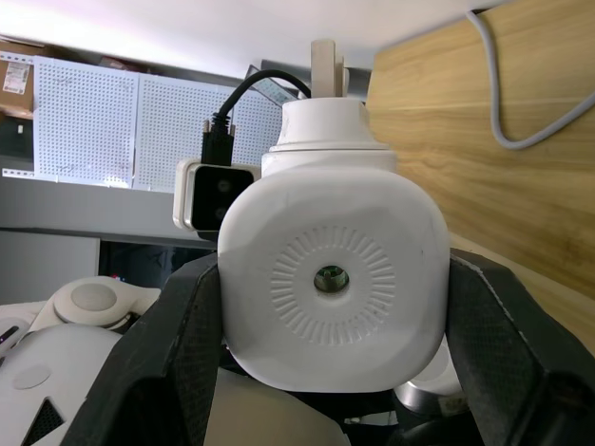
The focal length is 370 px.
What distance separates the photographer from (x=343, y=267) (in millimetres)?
89

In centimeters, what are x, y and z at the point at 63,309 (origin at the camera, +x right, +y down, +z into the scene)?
(-19.7, 7.3, 31.0)

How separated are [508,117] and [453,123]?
8.1cm

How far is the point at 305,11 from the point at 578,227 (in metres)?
0.48

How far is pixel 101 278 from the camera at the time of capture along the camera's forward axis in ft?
1.17

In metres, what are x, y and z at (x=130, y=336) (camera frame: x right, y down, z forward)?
(-0.029, 0.020, 0.065)

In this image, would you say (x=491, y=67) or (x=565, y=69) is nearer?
(x=565, y=69)

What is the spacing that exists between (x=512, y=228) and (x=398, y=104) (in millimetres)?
306

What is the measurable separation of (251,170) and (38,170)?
168.5cm

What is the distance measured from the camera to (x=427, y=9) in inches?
17.93

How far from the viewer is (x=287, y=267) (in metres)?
0.09

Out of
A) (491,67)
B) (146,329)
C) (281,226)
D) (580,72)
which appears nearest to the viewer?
(146,329)

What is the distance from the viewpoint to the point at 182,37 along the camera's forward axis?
853 millimetres

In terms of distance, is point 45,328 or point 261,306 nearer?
point 261,306

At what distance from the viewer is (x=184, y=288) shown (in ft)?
0.25

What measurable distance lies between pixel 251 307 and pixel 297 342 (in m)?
0.01

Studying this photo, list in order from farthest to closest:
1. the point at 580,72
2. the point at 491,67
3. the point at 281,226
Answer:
the point at 491,67 → the point at 580,72 → the point at 281,226

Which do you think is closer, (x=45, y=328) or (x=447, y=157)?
(x=45, y=328)

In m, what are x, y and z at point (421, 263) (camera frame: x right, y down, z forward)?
(0.029, 0.010, 0.087)

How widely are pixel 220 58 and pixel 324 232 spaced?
1108 millimetres

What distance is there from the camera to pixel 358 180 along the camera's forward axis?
8.4 centimetres

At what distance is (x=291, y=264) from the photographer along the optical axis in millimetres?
89

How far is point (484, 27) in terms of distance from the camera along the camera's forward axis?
1.235ft
